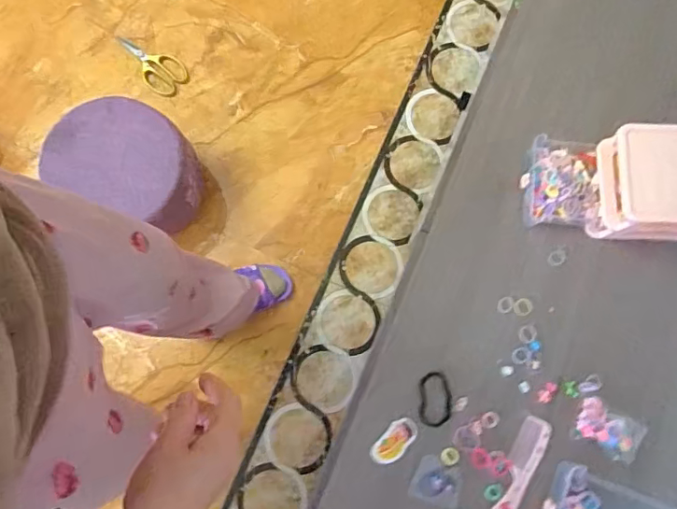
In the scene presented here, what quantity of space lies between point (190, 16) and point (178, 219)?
590mm

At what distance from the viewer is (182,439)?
38.6 cm

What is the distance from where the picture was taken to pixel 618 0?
849 mm

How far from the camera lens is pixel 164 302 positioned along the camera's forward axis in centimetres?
78.8

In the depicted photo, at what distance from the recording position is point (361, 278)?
46.88 inches

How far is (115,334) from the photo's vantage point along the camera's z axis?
3.771ft

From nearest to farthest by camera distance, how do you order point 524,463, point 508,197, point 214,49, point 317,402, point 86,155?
1. point 524,463
2. point 508,197
3. point 86,155
4. point 317,402
5. point 214,49

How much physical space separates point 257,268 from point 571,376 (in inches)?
26.30

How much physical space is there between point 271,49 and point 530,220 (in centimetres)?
83.7

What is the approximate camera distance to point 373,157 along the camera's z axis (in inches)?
48.90

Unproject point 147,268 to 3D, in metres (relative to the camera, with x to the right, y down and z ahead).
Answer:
(-0.263, 0.019, 0.718)

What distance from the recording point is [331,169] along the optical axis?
1.24 meters

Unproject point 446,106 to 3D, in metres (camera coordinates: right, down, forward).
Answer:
(0.263, -0.361, 1.257)

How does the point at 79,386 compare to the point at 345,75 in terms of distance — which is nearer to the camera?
the point at 79,386

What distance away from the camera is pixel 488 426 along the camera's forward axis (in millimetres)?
699

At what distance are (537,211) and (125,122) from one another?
76.2cm

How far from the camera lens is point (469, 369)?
0.72 meters

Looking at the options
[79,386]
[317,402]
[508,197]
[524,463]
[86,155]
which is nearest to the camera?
[79,386]

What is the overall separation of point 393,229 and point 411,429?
1.907 ft

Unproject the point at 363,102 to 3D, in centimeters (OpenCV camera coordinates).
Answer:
(6.2, -37.3, 126.6)

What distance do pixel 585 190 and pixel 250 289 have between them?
2.223ft

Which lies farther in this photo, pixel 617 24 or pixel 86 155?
pixel 86 155

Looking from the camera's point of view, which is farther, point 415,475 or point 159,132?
point 159,132
